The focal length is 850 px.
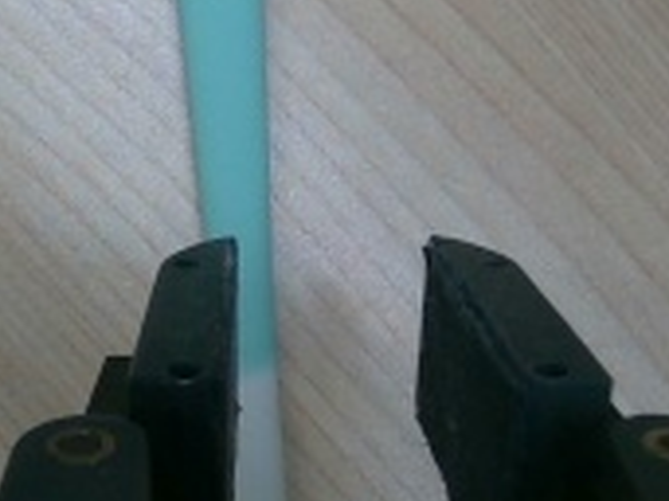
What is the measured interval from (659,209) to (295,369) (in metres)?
0.07

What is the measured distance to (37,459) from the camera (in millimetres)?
66

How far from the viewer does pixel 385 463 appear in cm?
14.3

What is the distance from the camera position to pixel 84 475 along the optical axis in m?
0.06

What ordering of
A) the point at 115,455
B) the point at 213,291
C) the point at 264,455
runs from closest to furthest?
1. the point at 115,455
2. the point at 213,291
3. the point at 264,455

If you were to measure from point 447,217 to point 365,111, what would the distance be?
0.91 inches

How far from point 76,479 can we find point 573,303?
106 mm

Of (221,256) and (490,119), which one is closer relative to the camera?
(221,256)

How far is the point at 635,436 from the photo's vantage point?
0.07 m

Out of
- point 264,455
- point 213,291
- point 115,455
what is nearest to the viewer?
point 115,455

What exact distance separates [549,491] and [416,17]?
9.8cm

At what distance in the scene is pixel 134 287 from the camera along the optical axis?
0.458ft

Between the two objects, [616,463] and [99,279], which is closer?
[616,463]

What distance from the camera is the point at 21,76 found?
140mm

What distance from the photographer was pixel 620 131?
15.6 centimetres

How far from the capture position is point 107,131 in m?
0.14

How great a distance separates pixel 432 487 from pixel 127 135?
7.8 centimetres

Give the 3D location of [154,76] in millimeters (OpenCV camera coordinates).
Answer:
(-31, -30, 143)

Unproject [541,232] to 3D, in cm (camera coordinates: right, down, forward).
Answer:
(3.6, -0.3, 15.1)

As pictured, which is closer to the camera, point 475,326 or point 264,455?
point 475,326

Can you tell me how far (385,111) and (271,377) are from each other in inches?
1.96

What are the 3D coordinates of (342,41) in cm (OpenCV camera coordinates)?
(0.1, -3.6, 14.9)

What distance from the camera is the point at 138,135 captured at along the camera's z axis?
142mm
